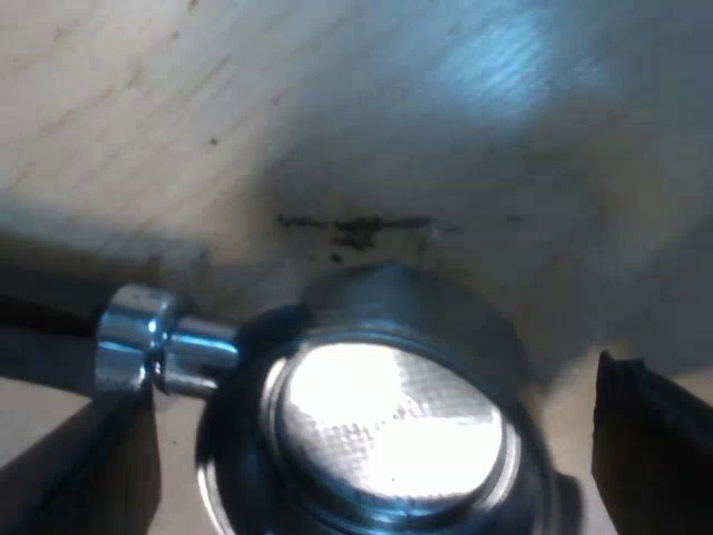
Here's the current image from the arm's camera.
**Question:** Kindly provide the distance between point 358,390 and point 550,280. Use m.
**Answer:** 0.042 metres

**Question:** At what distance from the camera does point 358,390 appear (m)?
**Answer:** 0.126 metres

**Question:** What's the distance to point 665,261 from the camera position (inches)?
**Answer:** 4.8 inches

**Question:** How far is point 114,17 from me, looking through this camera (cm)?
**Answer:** 13.5 centimetres

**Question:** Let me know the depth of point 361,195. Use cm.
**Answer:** 13.4 centimetres

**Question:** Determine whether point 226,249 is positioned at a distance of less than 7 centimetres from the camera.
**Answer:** No

